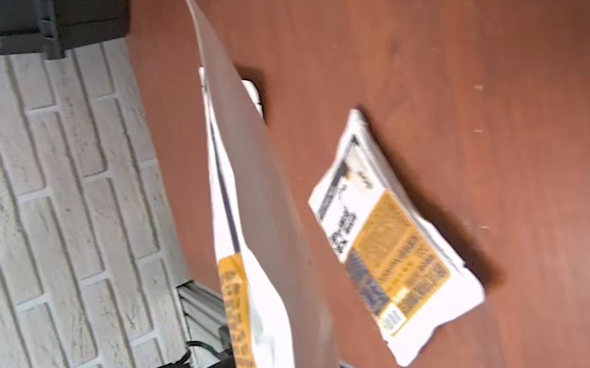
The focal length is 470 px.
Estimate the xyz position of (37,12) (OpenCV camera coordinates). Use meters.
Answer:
(-0.302, -0.187, 0.557)

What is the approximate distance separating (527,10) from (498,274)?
0.11 meters

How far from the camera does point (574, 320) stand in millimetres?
193

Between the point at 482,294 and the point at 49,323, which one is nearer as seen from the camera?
the point at 482,294

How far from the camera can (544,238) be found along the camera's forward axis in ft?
0.64

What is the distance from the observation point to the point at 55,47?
603 mm

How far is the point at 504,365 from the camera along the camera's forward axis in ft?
0.76

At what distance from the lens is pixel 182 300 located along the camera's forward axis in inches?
32.39

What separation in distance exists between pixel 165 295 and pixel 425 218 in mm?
658

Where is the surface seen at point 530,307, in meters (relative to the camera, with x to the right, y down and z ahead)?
(0.107, 0.052, 0.211)

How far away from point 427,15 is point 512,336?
14.7 cm

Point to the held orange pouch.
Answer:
(265, 219)

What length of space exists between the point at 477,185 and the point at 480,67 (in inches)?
1.97

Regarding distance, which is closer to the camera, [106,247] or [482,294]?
[482,294]

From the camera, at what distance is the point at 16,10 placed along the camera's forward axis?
545mm

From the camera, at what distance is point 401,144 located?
0.25 meters

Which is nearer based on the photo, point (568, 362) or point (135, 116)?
point (568, 362)

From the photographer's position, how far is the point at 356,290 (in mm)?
329
